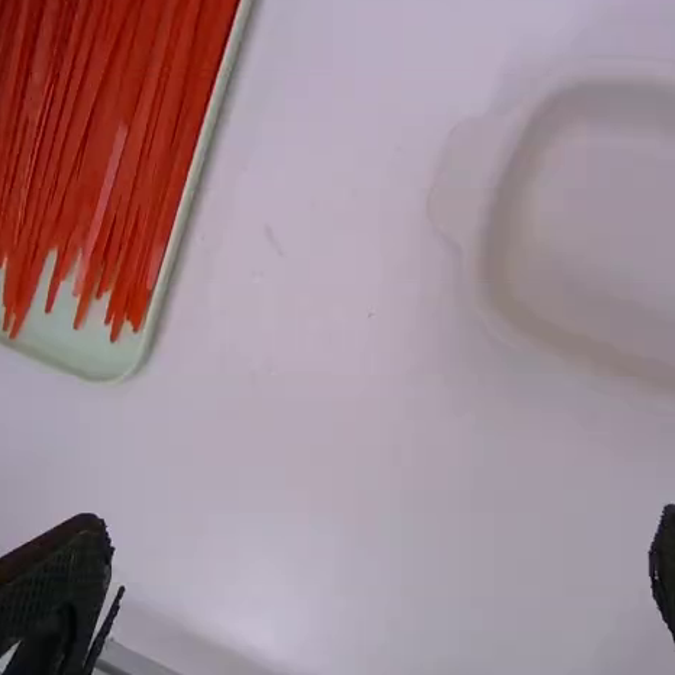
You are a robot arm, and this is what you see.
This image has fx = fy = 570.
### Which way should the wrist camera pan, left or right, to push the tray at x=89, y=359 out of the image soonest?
right

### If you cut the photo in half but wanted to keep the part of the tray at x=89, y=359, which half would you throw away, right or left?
right

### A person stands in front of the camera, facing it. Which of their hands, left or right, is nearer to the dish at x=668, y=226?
left

